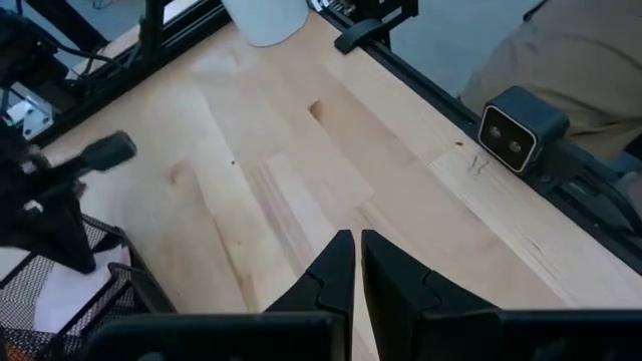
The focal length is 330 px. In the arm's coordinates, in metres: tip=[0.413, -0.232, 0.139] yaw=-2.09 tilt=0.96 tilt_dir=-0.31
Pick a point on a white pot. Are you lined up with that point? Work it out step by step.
White pot: pixel (268, 19)
Spot straight below the gripper: (396, 318)
Gap right in the image ≈ -0.106 m
Gap up in the image ≈ 0.336 m
Image right, in the arm's axes = (cos(yaw), sin(yaw)) = (cos(-2.09), sin(-2.09)) = (-0.496, -0.868)
Image up, in the arm's axes = (-sin(yaw), cos(yaw)) = (0.868, -0.496)
Move = gap right × image right + gap up × image up = -0.106 × (-0.496, -0.868) + 0.336 × (0.868, -0.496) = (0.344, -0.075) m
Target = tip + move = (0.413, -0.232) + (0.344, -0.075) = (0.757, -0.307) m
Length of the move = √(0.344² + (-0.075)²) = 0.352 m
Lined up (within 0.02 m)? 0.352 ≥ 0.02, so no
